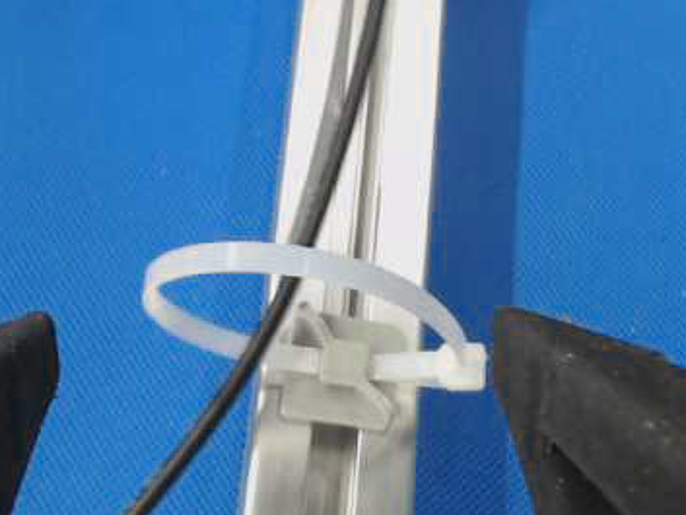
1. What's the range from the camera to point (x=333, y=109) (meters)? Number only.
0.254
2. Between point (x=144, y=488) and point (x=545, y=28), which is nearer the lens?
point (x=144, y=488)
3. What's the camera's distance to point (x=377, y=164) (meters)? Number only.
0.253
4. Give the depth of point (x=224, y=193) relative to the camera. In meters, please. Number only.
0.272
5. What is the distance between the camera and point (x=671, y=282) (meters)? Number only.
0.274
